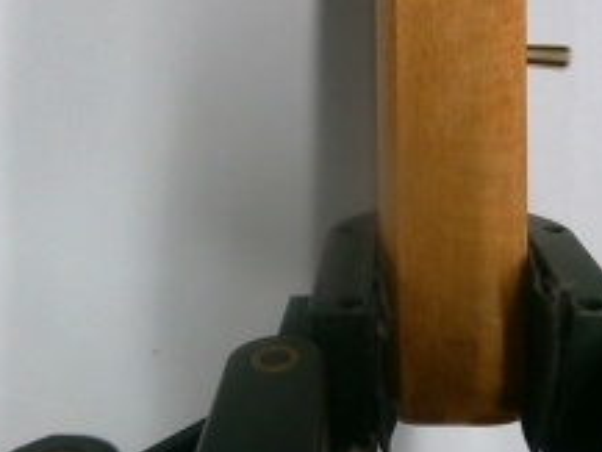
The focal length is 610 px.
From the lens, the bar seen at column 453, row 156 is about 8 cm away.
The camera is separated from the point at column 442, row 142 by 8 cm.
The point at column 84, row 145 appears at a camera distance of 17 cm.
Measured point to point, the bar seen at column 453, row 156 and the point at column 264, row 378 are 4 cm apart.
The camera is separated from the point at column 464, row 306 by 8 cm.
